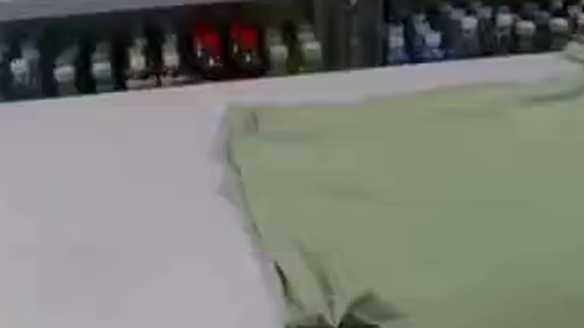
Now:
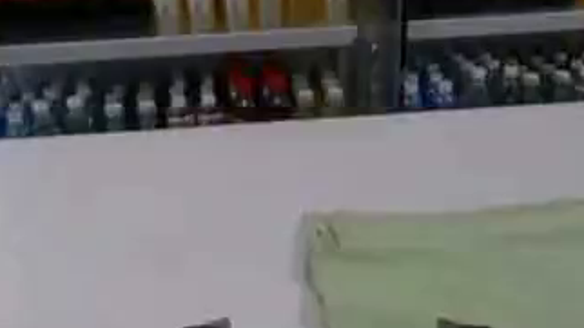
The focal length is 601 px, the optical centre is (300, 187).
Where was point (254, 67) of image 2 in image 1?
[223, 23]
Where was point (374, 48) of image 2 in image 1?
[354, 0]
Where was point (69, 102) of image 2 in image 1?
[14, 66]
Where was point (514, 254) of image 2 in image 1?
[557, 254]
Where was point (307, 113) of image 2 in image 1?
[280, 71]
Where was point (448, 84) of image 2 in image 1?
[436, 35]
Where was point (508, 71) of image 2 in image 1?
[501, 20]
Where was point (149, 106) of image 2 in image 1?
[105, 68]
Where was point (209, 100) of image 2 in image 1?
[172, 60]
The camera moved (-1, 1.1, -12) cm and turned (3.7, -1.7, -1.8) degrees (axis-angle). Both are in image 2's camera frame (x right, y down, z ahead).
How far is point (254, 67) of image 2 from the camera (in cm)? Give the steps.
In image 1: (223, 23)
Lens distortion: small
Corrected for the turn = (223, 23) rotated by (-3.7, 1.7, 1.8) degrees = (247, 62)
Parallax in x = 247 - 254 = -7 px, too small to triangulate
Estimated depth ≈ 145.0 cm
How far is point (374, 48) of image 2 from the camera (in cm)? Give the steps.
In image 1: (354, 0)
Lens distortion: small
Corrected for the turn = (354, 0) rotated by (-3.7, 1.7, 1.8) degrees = (376, 43)
Parallax in y = 43 - 48 = -5 px, too small to triangulate
Estimated depth ≈ 126.8 cm
